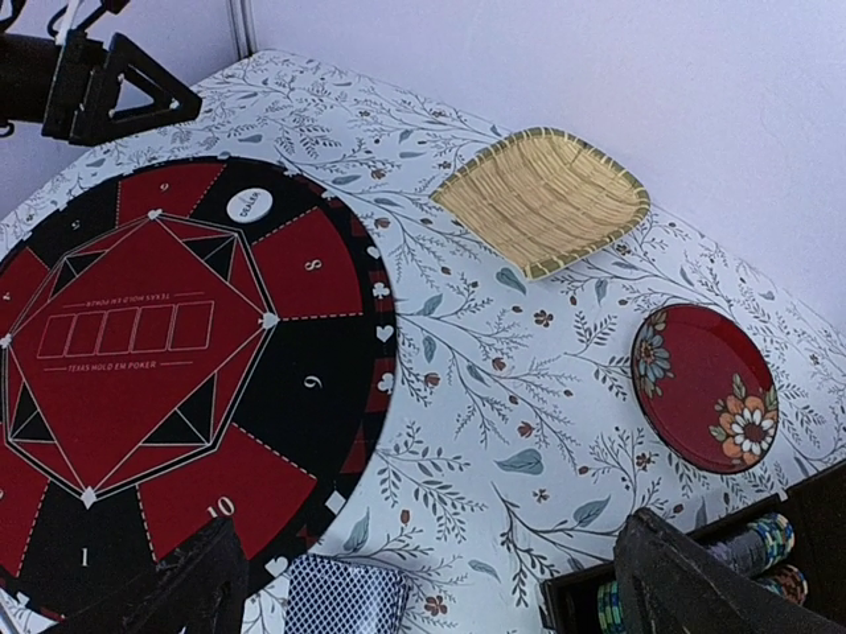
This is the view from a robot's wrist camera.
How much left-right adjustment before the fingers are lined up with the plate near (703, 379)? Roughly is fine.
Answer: right: 24 cm
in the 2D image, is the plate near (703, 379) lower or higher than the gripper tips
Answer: higher
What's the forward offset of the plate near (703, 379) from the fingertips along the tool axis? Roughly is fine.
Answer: 21 cm
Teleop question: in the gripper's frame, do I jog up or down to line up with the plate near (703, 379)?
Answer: down
